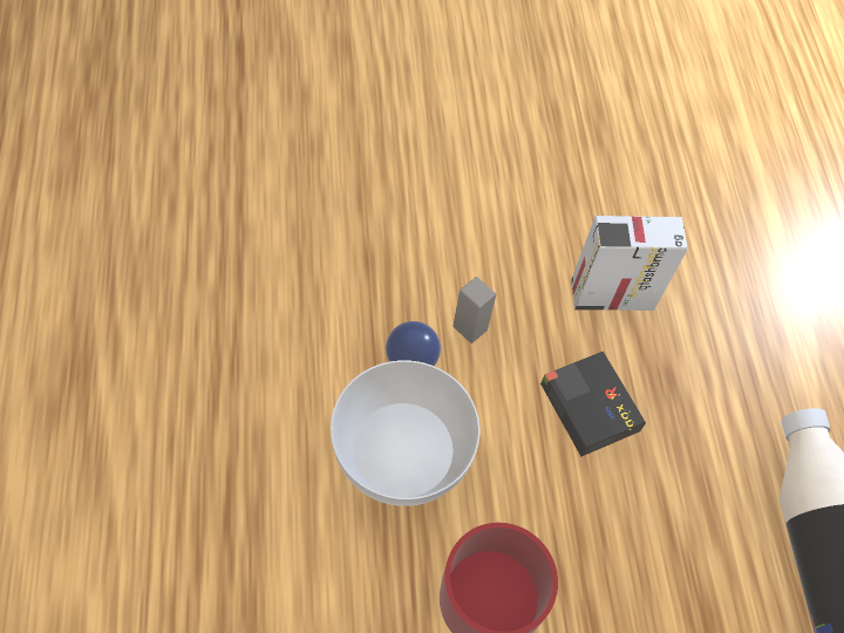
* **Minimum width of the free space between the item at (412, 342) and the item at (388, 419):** 7 millimetres
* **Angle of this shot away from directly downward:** 29 deg
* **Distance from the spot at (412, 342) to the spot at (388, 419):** 57 millimetres
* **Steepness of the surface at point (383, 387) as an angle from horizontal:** 66 deg
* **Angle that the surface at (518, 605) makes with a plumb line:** 90 deg
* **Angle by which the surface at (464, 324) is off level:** 90 deg
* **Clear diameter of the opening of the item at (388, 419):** 96 millimetres
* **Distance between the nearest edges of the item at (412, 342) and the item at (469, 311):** 23 millimetres
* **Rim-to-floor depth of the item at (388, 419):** 40 millimetres
